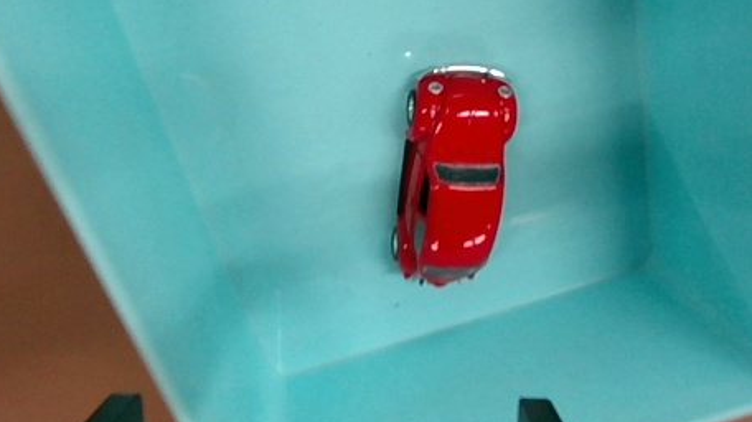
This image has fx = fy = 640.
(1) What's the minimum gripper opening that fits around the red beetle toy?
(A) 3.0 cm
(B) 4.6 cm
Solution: B
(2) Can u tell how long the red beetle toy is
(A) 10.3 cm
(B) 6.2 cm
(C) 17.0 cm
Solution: A
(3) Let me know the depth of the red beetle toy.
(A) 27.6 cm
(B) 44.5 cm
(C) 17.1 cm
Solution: A
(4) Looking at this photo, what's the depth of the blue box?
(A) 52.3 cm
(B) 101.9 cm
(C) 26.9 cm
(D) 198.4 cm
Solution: C
